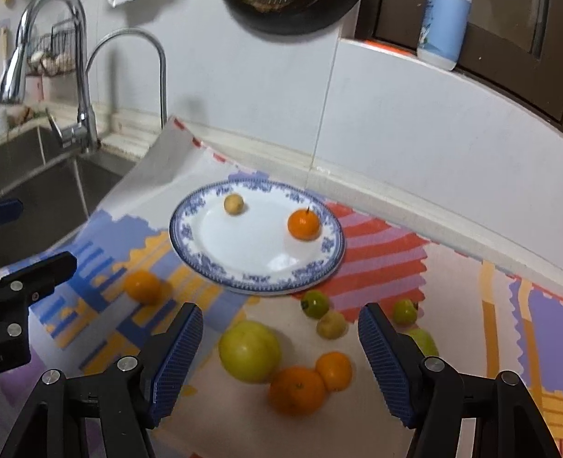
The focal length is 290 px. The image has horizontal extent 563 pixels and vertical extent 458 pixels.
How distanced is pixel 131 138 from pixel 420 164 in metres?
0.572

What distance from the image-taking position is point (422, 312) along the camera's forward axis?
0.968 ft

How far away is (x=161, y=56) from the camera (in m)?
0.327

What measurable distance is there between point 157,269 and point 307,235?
182 millimetres

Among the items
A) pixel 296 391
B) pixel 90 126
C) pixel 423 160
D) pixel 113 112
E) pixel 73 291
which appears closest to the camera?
pixel 296 391

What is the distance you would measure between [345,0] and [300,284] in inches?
13.65

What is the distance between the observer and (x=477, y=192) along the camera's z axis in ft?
1.098

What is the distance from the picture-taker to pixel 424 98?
12.08 inches

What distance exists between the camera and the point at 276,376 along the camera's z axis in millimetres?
196

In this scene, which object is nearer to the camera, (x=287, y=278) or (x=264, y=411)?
(x=264, y=411)

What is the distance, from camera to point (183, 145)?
433 mm

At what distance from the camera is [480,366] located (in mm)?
236

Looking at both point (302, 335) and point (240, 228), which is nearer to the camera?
point (302, 335)

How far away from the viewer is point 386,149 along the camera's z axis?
37.0cm

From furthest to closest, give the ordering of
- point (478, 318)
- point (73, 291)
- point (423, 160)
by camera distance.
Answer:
point (423, 160)
point (478, 318)
point (73, 291)

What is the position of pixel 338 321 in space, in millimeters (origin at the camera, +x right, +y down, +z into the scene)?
(52, 84, 247)

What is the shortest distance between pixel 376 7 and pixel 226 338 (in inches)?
18.34

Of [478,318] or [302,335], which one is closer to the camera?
[302,335]

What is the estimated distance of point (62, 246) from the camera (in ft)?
1.043

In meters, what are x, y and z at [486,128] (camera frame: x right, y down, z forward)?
(0.269, -0.131, 0.285)

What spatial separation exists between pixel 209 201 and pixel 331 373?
27.8 centimetres

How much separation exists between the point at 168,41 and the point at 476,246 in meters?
0.624

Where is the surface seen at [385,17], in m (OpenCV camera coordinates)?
(0.155, -0.314, 0.318)
